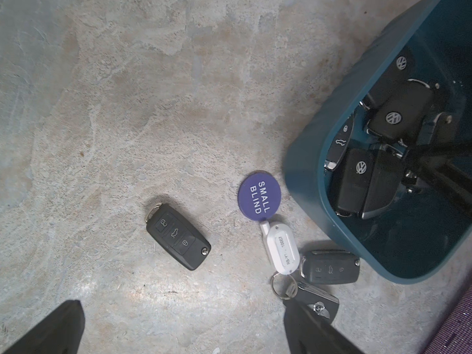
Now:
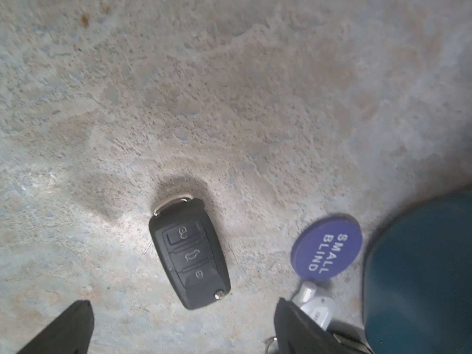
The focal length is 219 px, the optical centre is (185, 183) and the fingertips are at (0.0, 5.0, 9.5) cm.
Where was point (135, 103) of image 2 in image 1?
[115, 174]
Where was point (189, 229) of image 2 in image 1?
[166, 219]
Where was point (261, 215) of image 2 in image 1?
[207, 196]
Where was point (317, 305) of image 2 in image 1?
[275, 232]
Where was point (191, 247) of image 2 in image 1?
[172, 228]
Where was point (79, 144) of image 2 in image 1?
[98, 206]
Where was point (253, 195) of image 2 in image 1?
[195, 187]
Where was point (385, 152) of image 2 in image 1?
[250, 130]
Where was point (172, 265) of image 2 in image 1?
[167, 244]
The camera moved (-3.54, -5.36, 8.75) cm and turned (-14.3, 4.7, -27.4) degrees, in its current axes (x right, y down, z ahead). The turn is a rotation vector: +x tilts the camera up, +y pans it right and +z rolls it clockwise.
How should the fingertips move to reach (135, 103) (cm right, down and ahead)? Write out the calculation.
Match in image 1: (115, 174)
Lens distortion: small, but non-square pixels can throw off triangulation
Depth by eye ≈ 9.8 cm
Right of the camera ≈ -2.2 cm
Down from the camera ≈ -3.3 cm
From the fingertips = (right, down, depth) - fingertips = (-2.2, -3.3, 9.8) - (0.0, 5.0, 9.5) = (-2.2, -8.3, 0.3) cm
If I closed now, would that point be between the fingertips? no
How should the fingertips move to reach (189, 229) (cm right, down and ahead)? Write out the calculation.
Match in image 1: (166, 219)
Lens distortion: small
Without the rotation = (166, 219) rotated by (14.3, -4.7, 27.4) degrees = (147, 149)
Disparity in y = 149 - 229 = -80 px
Pixels from centre = 149 - 183 = -34 px
Depth = (focal length × move down - pixels from centre × move ahead) / disparity = (219 × (-5.36) - (-34) × 8.75) / (-80) = (-1173.84 - (-297.5)) / (-80) = -876.34 / (-80) = 11.0 cm
Right of the camera ≈ 0.2 cm
Down from the camera ≈ 2.1 cm
From the fingertips = (right, down, depth) - fingertips = (0.2, 2.1, 11.0) - (0.0, 5.0, 9.5) = (0.2, -2.9, 1.5) cm
If I closed now, would that point be between the fingertips? no
